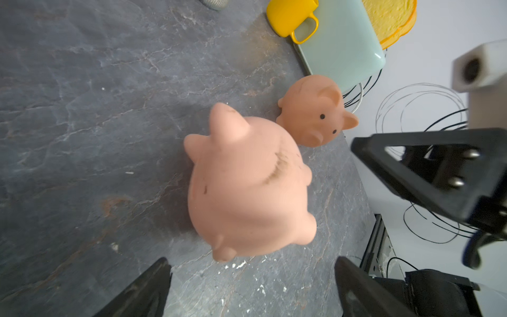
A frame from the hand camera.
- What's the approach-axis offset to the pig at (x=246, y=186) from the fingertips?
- Something like 30 millimeters.
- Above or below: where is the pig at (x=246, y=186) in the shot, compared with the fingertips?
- The pig at (x=246, y=186) appears above the fingertips in the shot.
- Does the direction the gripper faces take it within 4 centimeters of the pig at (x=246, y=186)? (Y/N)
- Y
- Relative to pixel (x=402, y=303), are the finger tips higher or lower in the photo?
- The finger tips are higher in the photo.
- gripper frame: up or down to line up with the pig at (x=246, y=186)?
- It's up in the gripper's frame.
